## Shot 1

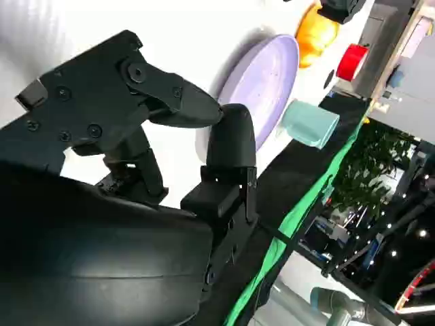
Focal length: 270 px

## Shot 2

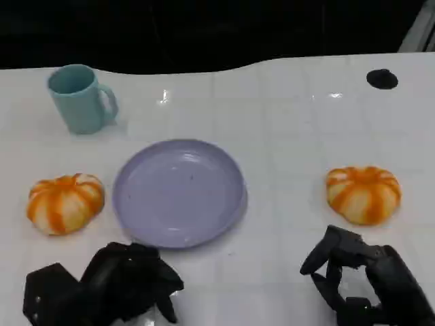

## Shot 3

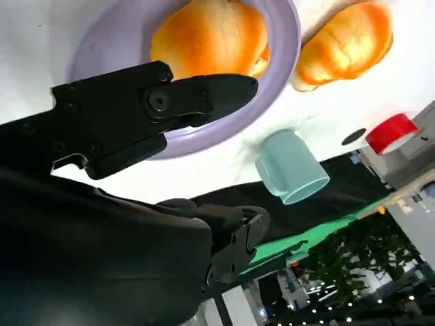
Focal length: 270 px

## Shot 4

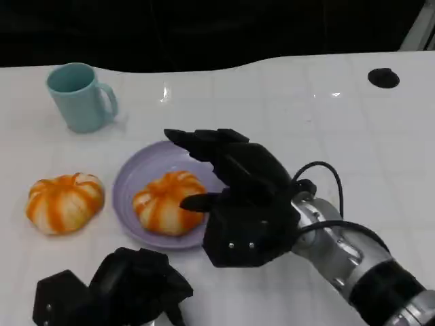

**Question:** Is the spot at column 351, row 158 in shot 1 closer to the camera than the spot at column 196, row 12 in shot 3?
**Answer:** No

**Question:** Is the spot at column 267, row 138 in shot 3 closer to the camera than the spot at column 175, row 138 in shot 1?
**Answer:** No

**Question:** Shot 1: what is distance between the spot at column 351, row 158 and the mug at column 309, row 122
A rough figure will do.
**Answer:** 4.15 meters

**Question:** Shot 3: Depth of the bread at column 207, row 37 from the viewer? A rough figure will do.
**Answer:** 0.17 meters

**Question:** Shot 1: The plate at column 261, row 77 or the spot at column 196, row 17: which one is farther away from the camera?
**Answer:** The plate at column 261, row 77

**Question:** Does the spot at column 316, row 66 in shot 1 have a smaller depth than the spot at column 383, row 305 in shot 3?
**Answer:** Yes

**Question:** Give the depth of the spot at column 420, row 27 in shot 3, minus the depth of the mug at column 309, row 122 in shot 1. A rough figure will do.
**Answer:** -0.19 meters

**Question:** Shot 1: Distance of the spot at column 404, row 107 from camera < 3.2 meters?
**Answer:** Yes

